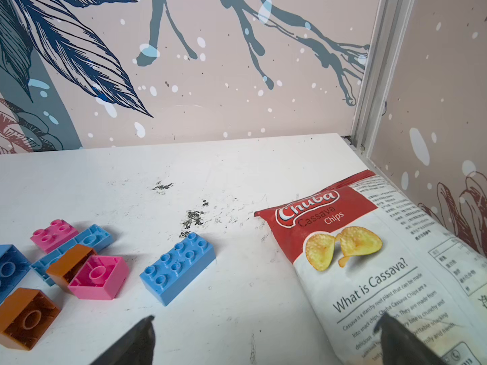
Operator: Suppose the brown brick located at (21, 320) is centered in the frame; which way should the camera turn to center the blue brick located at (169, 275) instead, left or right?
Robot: right
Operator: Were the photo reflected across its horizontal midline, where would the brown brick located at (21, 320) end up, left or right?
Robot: left
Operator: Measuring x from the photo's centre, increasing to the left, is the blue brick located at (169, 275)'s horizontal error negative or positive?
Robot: positive
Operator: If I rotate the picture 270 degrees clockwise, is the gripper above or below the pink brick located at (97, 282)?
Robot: above
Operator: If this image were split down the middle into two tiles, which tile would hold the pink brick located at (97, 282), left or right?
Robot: left
